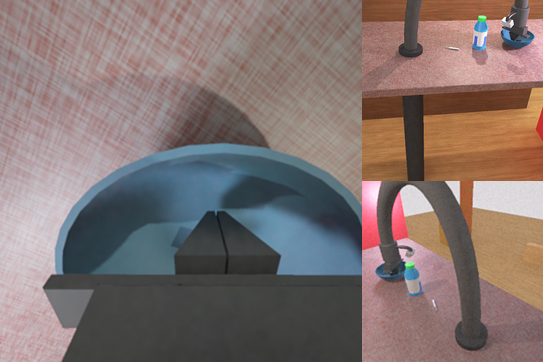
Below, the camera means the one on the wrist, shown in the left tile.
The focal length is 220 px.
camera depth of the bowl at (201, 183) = 11.8 centimetres
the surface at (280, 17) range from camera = 8.5 centimetres
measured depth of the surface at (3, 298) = 18.3 centimetres
